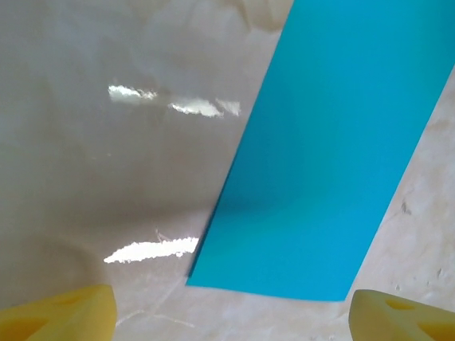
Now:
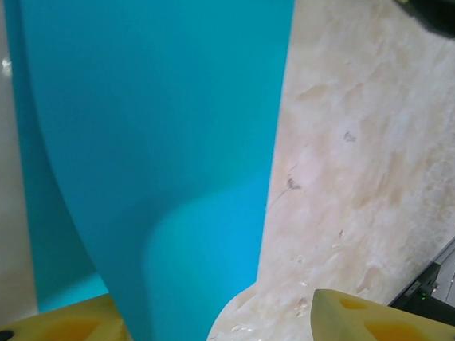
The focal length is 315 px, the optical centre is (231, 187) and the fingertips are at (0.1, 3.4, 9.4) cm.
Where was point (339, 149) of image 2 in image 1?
[451, 185]
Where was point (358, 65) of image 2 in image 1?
out of view
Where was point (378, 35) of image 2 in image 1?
out of view
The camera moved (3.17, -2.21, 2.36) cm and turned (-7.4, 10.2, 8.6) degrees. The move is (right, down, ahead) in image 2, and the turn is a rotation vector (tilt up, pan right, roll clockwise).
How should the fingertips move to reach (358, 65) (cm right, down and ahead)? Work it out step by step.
In image 1: out of view, so can't triangulate
Depth by eye ≈ 16.9 cm
Right of the camera = (x − centre x) × depth ÷ focal length = (358 − 231) × 16.9 ÷ 315 = 6.8 cm
Down from the camera = (y − centre y) × depth ÷ focal length = (65 − 187) × 16.9 ÷ 315 = -6.5 cm
Offset = (right, down, depth) − fingertips = (6.8, -6.5, 16.9) − (0.1, 3.4, 9.4) = (6.7, -9.9, 7.5) cm
Would the fingertips close on that exact spot? no
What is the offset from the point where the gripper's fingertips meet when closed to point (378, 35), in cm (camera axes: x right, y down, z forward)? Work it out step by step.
In image 1: out of view, so can't triangulate
Depth by eye ≈ 17.4 cm
Right of the camera ≈ 8.3 cm
Down from the camera ≈ -8.5 cm
Offset = (right, down, depth) − fingertips = (8.3, -8.5, 17.4) − (0.1, 3.4, 9.4) = (8.2, -11.9, 8.0) cm
Would the fingertips close on that exact spot? no
